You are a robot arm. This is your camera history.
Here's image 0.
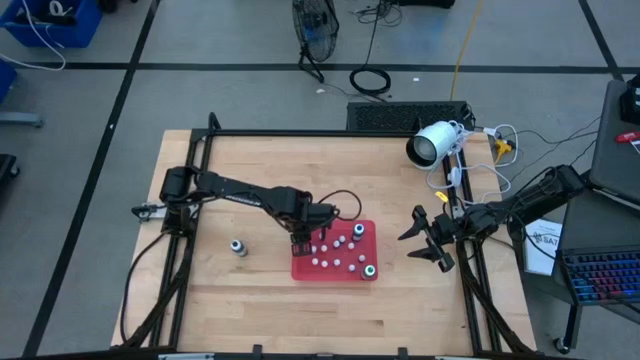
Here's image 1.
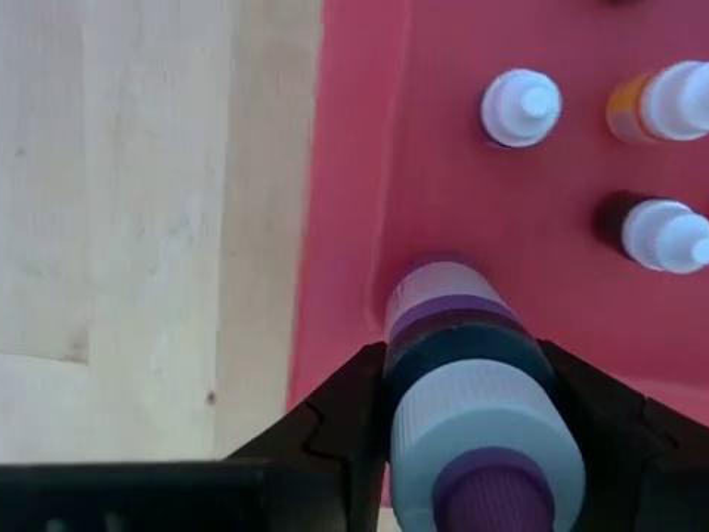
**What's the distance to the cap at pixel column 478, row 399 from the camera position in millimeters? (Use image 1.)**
roughly 63 millimetres

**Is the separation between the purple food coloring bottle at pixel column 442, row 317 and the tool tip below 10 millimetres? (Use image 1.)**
no

